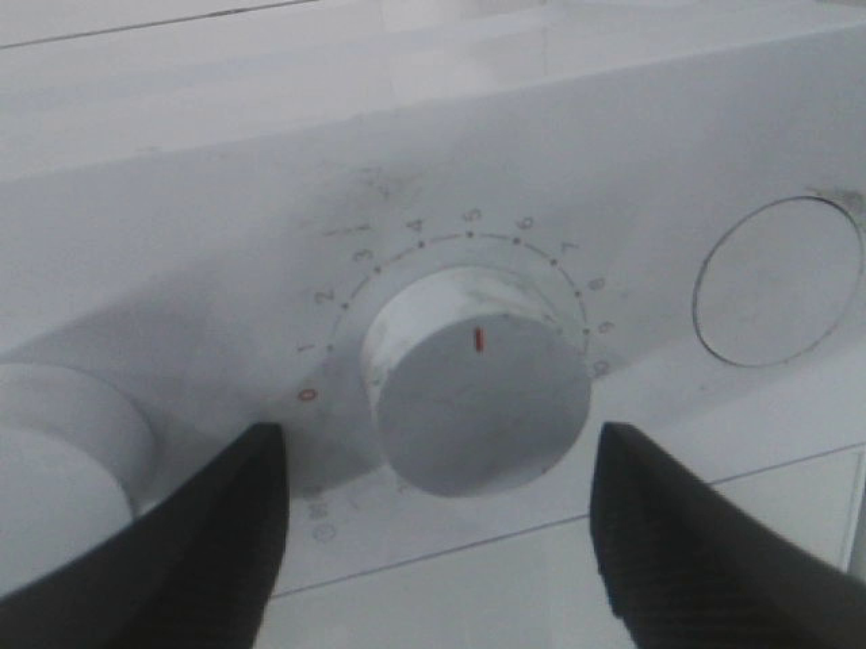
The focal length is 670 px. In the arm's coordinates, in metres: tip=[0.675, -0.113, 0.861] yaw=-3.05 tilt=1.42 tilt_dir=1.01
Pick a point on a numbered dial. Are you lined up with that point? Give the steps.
Numbered dial: at (476, 392)
Going straight down, the gripper lands at: (442, 471)
Gap right in the image: about -0.009 m (measured in the arm's xy plane; from this camera angle, the point appears right of the landing spot)
Gap up in the image: about 0.018 m
Image right, in the arm's axes = (cos(yaw), sin(yaw)) = (cos(-3.05), sin(-3.05)) = (-0.996, -0.091)
Image up, in the arm's axes = (-sin(yaw), cos(yaw)) = (0.091, -0.996)
Move = gap right * image right + gap up * image up = -0.009 * (-0.996, -0.091) + 0.018 * (0.091, -0.996) = (0.011, -0.017) m
Goal = tip + move = (0.675, -0.113) + (0.011, -0.017) = (0.686, -0.130) m
Distance to move = sqrt(0.011^2 + (-0.017)^2) = 0.02025 m
Lined up (within 0.02 m)? 0.02025 >= 0.02, so no
